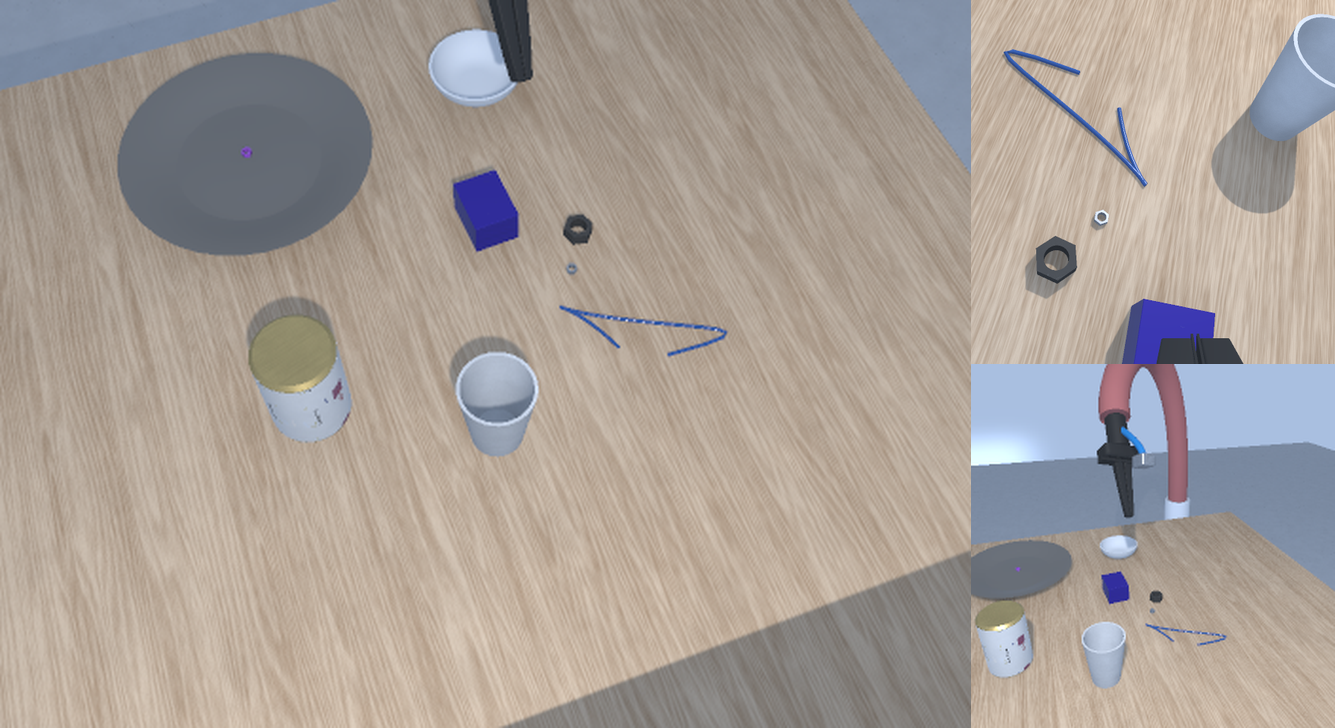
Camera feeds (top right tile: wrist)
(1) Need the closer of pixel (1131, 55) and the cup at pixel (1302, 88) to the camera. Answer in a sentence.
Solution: Of pixel (1131, 55) and the cup at pixel (1302, 88), the camera is closer to the cup at pixel (1302, 88).
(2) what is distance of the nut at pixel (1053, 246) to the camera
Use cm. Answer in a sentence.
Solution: From the viewpoint of this photo, the nut at pixel (1053, 246) is 26.6 centimeters away.
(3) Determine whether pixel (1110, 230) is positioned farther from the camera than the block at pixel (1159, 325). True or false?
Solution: True.
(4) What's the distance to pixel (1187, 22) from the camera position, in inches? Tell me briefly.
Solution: The range from the camera to pixel (1187, 22) is 15.4 inches.
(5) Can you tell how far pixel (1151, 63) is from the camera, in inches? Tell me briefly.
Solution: Pixel (1151, 63) has a depth from the camera of 14.2 inches.
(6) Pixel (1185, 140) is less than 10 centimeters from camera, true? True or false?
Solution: False.
